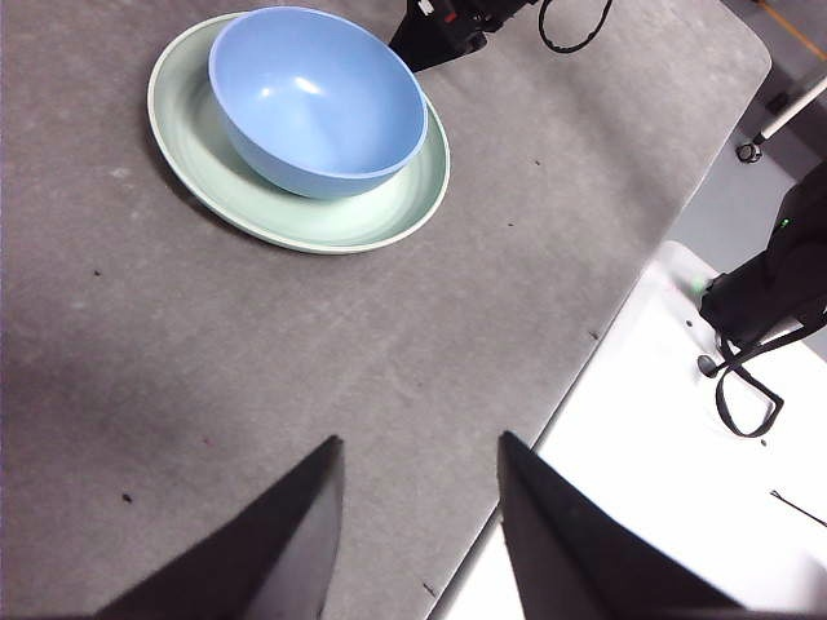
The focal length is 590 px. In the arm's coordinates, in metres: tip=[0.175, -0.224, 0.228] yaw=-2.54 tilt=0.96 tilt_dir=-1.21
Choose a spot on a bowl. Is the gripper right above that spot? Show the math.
Bowl: pixel (317, 97)
Where the gripper would land: (288, 586)
Error right in the image ~ -0.020 m (measured in the arm's xy plane; from this camera angle, the point appears right of the landing spot)
Error up in the image ~ 0.322 m
Image right, in the arm's axes = (cos(yaw), sin(yaw)) = (cos(-2.54), sin(-2.54)) = (-0.824, -0.566)
Image up, in the arm's axes = (-sin(yaw), cos(yaw)) = (0.566, -0.824)
Move = error right * image right + error up * image up = -0.020 * (-0.824, -0.566) + 0.322 * (0.566, -0.824) = (0.199, -0.254) m
Goal = tip + move = (0.175, -0.224) + (0.199, -0.254) = (0.374, -0.478) m
Length of the move = sqrt(0.199**2 + (-0.254)**2) = 0.323 m
Lined up (within 0.02 m)? 0.323 >= 0.02, so no
